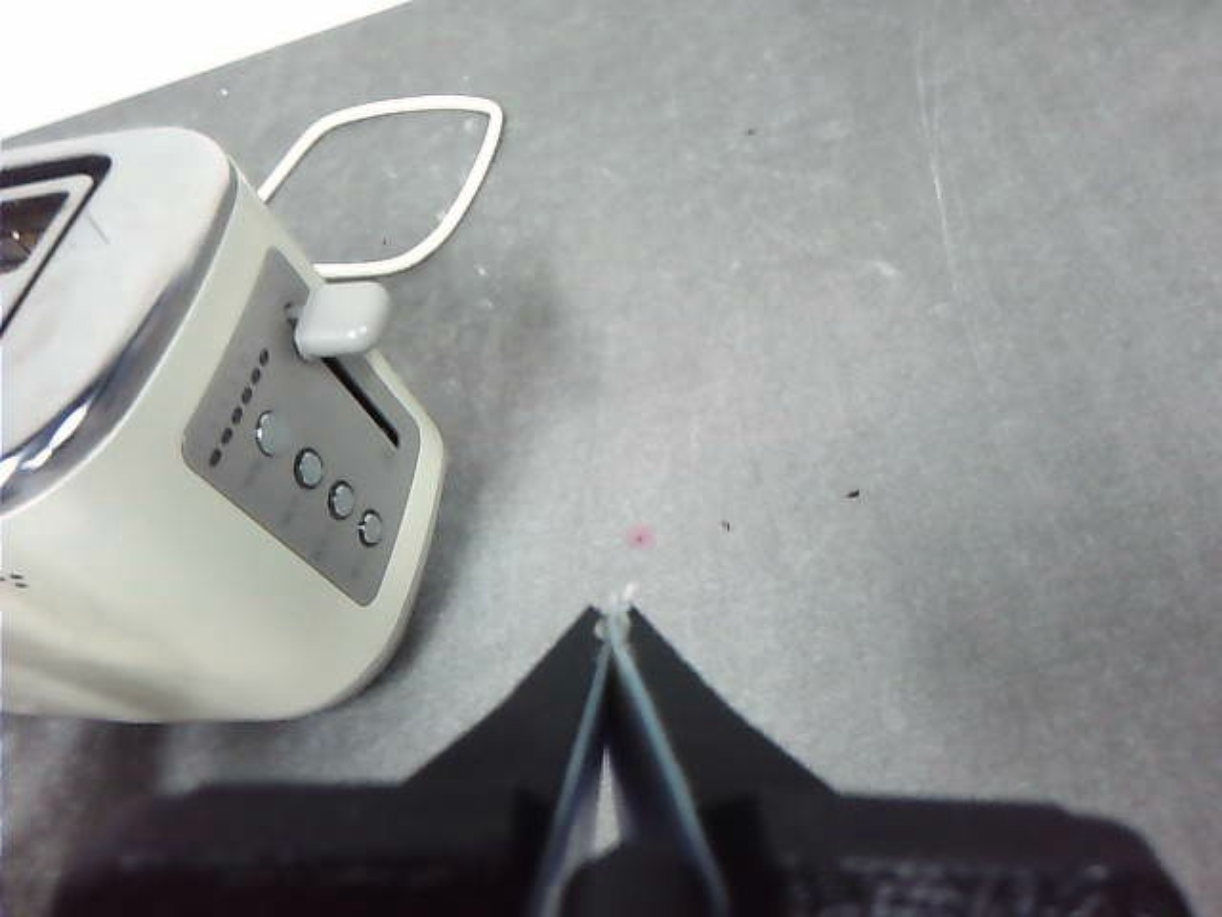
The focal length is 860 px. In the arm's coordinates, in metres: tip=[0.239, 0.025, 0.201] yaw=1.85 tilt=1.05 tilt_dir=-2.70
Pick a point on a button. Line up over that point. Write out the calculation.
Button: pixel (310, 469)
Where the gripper would land: (777, 883)
Gap right in the picture ≈ -0.131 m
Gap up in the picture ≈ 0.110 m
Picture right, in the arm's axes = (cos(yaw), sin(yaw)) = (cos(1.85), sin(1.85)) = (-0.276, 0.961)
Picture up, in the arm's axes = (-sin(yaw), cos(yaw)) = (-0.961, -0.276)
Move = gap right * picture right + gap up * picture up = -0.131 * (-0.276, 0.961) + 0.110 * (-0.961, -0.276) = (-0.070, -0.156) m
Goal = tip + move = (0.239, 0.025) + (-0.070, -0.156) = (0.169, -0.131) m
Length of the move = sqrt((-0.070)^2 + (-0.156)^2) = 0.171 m
Lined up already (within 0.02 m)? 0.171 >= 0.02, so no
